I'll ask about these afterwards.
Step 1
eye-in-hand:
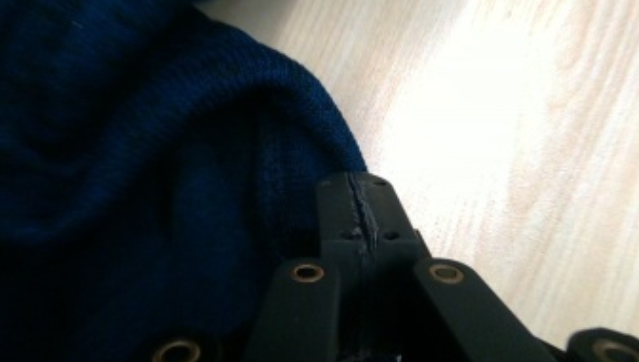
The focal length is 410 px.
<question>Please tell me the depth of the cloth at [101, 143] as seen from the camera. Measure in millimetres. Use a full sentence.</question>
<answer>In camera coordinates, the cloth at [101, 143] has a depth of 94 millimetres.</answer>
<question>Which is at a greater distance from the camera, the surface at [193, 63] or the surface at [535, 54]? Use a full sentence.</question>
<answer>Between the surface at [193, 63] and the surface at [535, 54], the greater distance from the camera belongs to the surface at [535, 54].</answer>
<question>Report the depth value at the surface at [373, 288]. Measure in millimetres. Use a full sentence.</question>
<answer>The camera sees the surface at [373, 288] at a depth of 82 millimetres.</answer>
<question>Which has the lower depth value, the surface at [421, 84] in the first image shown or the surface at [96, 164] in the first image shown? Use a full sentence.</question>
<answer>Between the surface at [421, 84] in the first image shown and the surface at [96, 164] in the first image shown, the lens is nearest to the surface at [96, 164] in the first image shown.</answer>
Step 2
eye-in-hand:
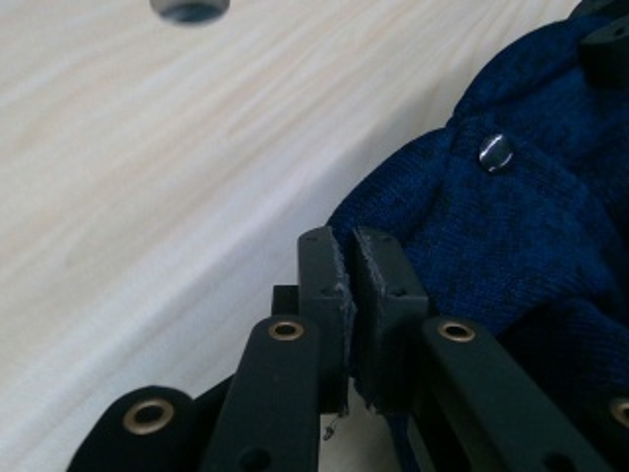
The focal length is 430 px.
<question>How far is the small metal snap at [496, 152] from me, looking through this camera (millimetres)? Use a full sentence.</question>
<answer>Seen from the camera, the small metal snap at [496, 152] lies at a depth of 114 millimetres.</answer>
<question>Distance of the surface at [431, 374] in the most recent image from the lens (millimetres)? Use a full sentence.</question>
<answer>The distance between the lens and the surface at [431, 374] in the most recent image is 66 millimetres.</answer>
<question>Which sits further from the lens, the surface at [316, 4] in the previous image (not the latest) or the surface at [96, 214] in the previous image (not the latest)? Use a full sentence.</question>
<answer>Of the pair the surface at [96, 214] in the previous image (not the latest) and the surface at [316, 4] in the previous image (not the latest), the one farther out is the surface at [316, 4] in the previous image (not the latest).</answer>
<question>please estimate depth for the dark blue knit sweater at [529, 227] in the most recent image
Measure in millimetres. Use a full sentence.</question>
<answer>The estimated depth of the dark blue knit sweater at [529, 227] in the most recent image from the camera is 104 millimetres.</answer>
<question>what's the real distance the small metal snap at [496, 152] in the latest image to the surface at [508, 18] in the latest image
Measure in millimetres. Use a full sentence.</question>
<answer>The actual distance between the small metal snap at [496, 152] in the latest image and the surface at [508, 18] in the latest image is close to 243 millimetres.</answer>
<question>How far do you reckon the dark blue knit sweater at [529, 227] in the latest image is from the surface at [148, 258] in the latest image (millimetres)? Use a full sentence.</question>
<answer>The direct distance between the dark blue knit sweater at [529, 227] in the latest image and the surface at [148, 258] in the latest image works out to 153 millimetres.</answer>
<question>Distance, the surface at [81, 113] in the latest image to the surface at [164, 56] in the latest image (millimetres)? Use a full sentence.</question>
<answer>Measured point to point, the surface at [81, 113] in the latest image and the surface at [164, 56] in the latest image are 59 millimetres apart.</answer>
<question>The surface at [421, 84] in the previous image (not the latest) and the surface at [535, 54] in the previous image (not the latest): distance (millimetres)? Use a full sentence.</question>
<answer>The actual distance between the surface at [421, 84] in the previous image (not the latest) and the surface at [535, 54] in the previous image (not the latest) is close to 43 millimetres.</answer>
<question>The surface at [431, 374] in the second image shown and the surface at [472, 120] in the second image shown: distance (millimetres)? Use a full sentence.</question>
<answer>The actual distance between the surface at [431, 374] in the second image shown and the surface at [472, 120] in the second image shown is close to 83 millimetres.</answer>
